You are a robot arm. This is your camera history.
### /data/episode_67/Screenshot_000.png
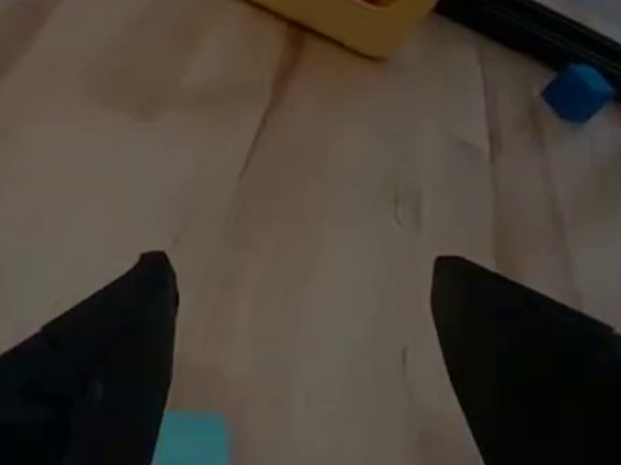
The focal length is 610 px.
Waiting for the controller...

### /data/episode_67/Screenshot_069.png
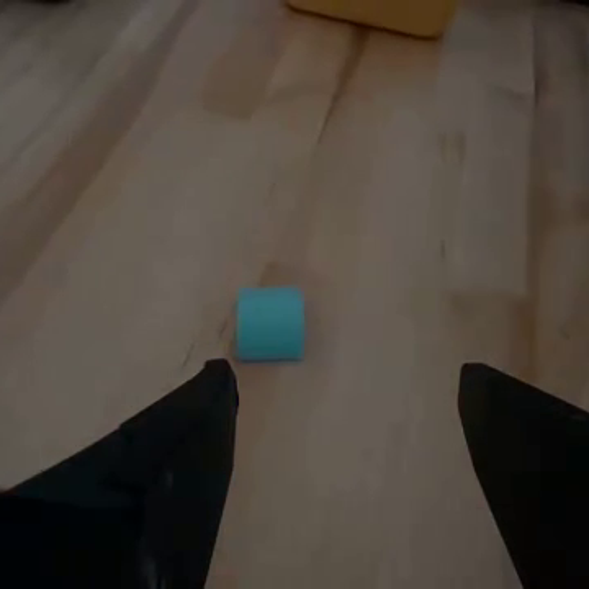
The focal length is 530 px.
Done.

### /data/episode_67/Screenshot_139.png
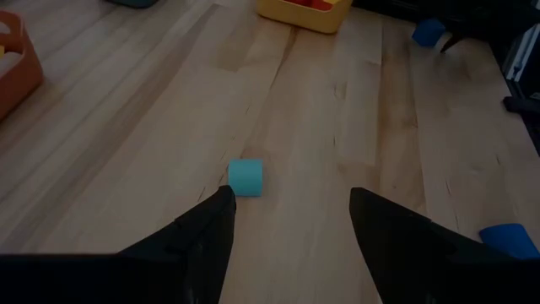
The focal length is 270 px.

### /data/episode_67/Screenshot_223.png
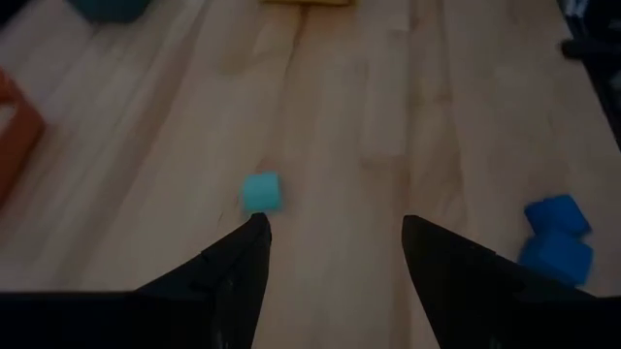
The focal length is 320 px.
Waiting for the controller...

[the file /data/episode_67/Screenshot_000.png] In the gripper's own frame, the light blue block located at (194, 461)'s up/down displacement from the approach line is 7.3 centimeters down.
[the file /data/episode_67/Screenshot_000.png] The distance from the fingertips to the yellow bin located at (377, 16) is 29.1 centimeters.
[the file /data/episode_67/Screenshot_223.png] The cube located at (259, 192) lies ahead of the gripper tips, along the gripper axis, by 14.2 centimeters.
